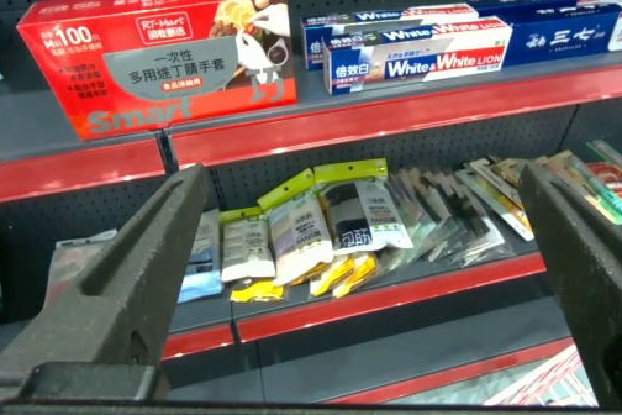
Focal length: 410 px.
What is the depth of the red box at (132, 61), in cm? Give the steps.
Real size ≈ 22.8 cm
Edges: (43, 72), (290, 42)
Apparent size = √((290 - 43)² + (72 - 42)²) = 249 px
Depth = focal length · real size / apparent size = 410 · 22.8 / 249 = 37.5 cm
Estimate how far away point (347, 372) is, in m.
0.992
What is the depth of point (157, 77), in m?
0.396
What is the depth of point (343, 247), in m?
0.702
